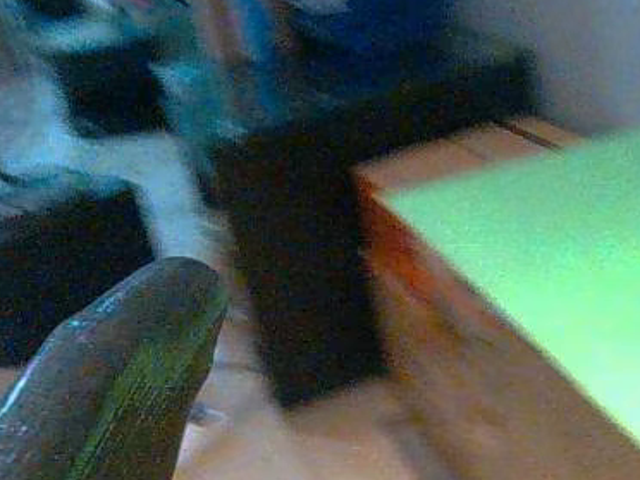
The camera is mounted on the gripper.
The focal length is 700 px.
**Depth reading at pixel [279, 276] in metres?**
around 0.988 meters

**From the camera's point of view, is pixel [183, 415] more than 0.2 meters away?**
nope

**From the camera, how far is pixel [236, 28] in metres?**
around 1.155 meters

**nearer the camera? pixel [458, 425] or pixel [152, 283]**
pixel [152, 283]

